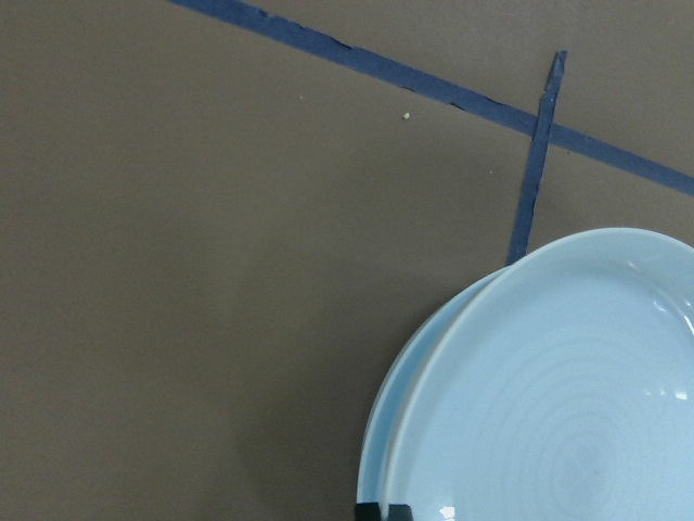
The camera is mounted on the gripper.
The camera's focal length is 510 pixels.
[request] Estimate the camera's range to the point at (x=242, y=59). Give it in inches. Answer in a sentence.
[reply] The point at (x=242, y=59) sits 8.4 inches from the camera.
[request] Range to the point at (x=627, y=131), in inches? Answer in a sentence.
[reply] The depth of the point at (x=627, y=131) is 11.0 inches.
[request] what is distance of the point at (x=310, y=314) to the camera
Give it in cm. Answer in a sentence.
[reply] From the lens, the point at (x=310, y=314) is about 22.2 centimeters away.
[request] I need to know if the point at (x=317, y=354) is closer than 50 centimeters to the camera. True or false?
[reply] true
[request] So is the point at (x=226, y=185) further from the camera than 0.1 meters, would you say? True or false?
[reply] true
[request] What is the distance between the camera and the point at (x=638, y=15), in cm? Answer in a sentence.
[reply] The distance from the camera to the point at (x=638, y=15) is 28.2 centimeters.
